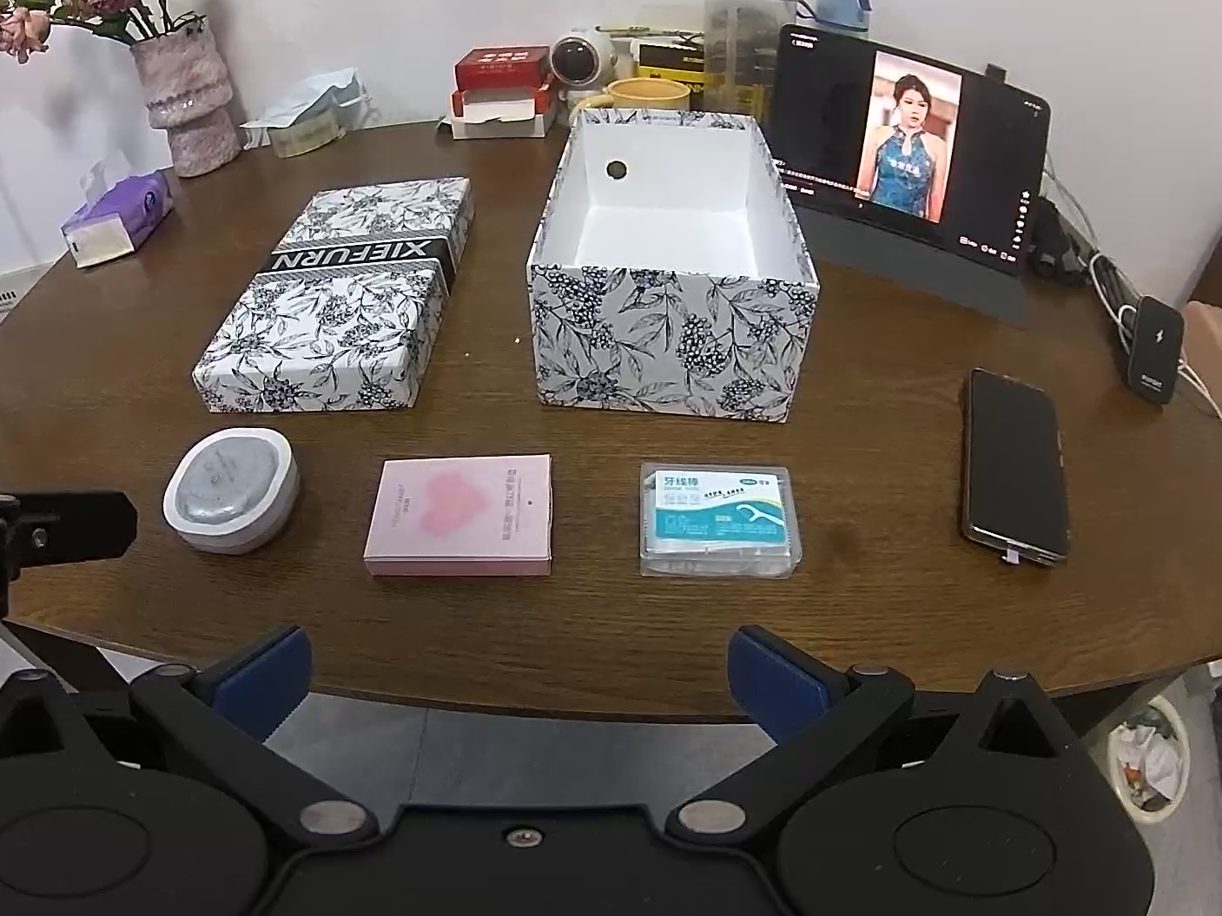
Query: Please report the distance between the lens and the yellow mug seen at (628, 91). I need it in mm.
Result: About 641 millimetres.
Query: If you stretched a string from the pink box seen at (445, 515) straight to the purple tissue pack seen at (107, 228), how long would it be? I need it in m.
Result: 0.617 metres
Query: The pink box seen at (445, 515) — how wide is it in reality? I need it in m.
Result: Maybe 0.093 metres.
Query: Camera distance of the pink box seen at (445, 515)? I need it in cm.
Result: That's 33.0 centimetres.
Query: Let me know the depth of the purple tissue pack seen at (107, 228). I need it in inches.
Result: The camera is 24.2 inches from the purple tissue pack seen at (107, 228).
